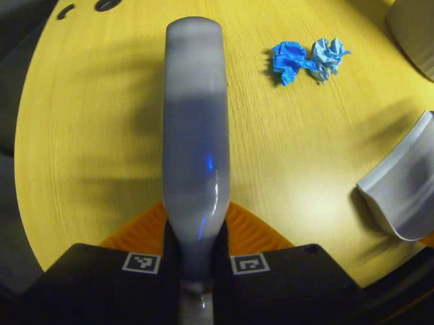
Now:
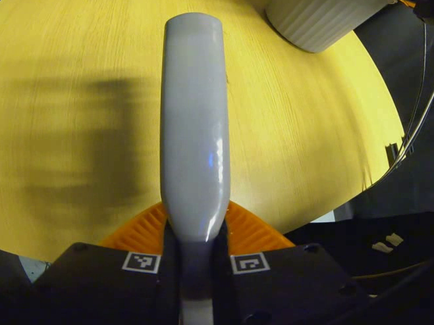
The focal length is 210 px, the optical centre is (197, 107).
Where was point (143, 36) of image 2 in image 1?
[297, 158]
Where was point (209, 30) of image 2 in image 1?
moved
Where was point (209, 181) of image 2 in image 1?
moved
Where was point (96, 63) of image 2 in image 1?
hidden
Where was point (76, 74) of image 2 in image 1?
hidden
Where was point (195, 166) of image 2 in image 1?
moved
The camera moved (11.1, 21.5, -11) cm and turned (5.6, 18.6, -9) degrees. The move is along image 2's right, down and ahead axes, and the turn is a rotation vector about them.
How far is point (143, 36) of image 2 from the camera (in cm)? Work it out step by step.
Same point in image 1: (297, 158)
Lens distortion: too large to triangulate
Depth by eye ≈ 31.1 cm
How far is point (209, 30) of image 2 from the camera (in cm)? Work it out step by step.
Same point in image 1: it moved, so can't triangulate
Depth by eye ≈ 12.4 cm
